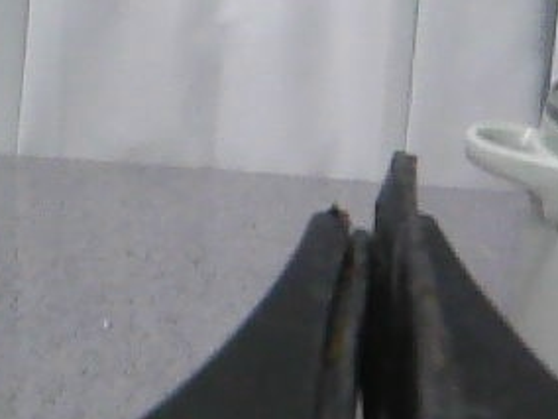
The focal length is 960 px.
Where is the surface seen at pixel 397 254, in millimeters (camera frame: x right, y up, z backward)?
(14, -6, -118)

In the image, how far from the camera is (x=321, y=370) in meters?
0.087

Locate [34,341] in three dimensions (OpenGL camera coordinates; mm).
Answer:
(-115, -60, -490)

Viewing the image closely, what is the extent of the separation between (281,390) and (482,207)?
2.289ft

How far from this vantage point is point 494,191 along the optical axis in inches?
31.64

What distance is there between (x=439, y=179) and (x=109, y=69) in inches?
11.33

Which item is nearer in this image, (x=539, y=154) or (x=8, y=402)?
(x=539, y=154)

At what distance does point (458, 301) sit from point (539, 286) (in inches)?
12.41

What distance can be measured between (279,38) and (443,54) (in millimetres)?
135

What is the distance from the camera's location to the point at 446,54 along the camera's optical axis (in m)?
0.773

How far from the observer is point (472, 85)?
0.783m

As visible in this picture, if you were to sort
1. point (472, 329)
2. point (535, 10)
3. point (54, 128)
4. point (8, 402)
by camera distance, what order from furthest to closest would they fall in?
point (54, 128) → point (535, 10) → point (8, 402) → point (472, 329)

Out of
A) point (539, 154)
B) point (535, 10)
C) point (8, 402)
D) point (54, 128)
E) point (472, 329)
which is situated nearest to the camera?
point (472, 329)

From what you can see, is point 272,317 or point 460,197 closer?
point 272,317

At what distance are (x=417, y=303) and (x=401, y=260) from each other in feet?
0.051

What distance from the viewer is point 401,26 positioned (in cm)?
77.0

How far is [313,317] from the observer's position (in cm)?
9.6

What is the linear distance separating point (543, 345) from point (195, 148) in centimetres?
46.9

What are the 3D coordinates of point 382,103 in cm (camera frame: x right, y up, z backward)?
(8.5, 8.7, -79.5)

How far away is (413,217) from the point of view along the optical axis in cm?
12.4

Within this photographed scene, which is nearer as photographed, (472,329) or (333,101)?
(472,329)

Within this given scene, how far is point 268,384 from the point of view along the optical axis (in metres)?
0.081

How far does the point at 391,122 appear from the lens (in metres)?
0.800
